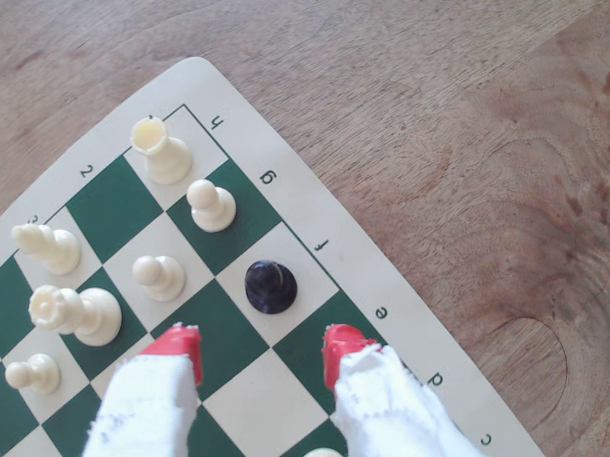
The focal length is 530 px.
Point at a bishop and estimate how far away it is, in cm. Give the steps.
Pixel: (270, 286)
Edge pixels: (270, 260), (270, 314)
Apparent span = 314 - 260 = 54 px
Real span ~ 2.2 cm
Depth = focal length * real span / apparent span = 530 * 2.2 / 54 = 21.6 cm
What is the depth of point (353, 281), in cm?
21.8
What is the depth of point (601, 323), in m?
0.204
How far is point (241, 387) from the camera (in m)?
0.211
